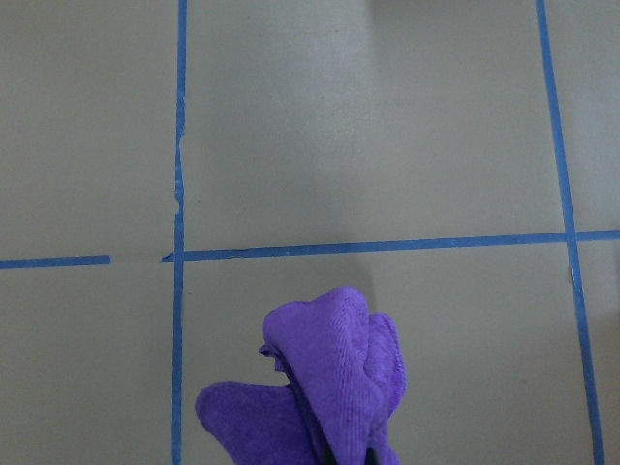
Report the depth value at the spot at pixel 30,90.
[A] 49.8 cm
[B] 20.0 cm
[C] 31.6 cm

[A]

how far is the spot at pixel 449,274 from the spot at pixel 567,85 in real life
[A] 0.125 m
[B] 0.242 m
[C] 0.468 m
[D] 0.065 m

[B]

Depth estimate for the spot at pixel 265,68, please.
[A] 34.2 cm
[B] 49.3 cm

[B]

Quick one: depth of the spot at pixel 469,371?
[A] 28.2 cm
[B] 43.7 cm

[B]

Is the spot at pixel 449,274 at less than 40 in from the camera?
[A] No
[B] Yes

[B]

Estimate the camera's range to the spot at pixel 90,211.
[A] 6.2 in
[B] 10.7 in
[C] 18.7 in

[C]

